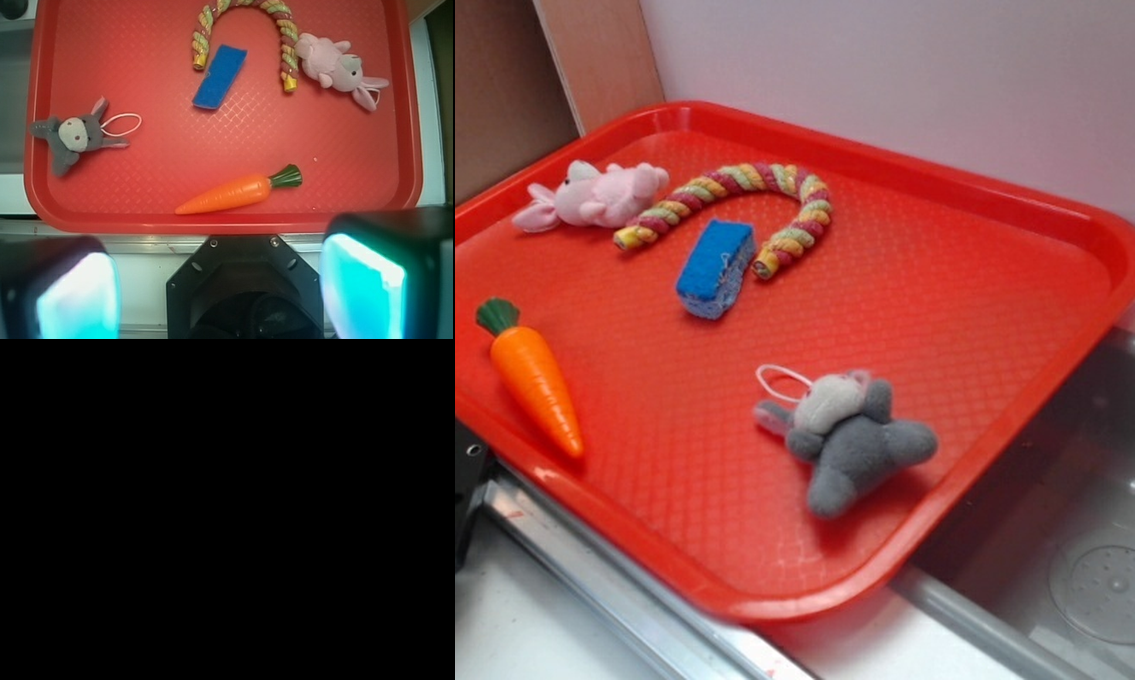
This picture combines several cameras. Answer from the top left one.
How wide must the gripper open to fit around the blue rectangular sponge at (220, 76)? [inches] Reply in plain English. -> I'd estimate 1.1 in.
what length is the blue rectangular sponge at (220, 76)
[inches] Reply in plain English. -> It's 2.7 in long.
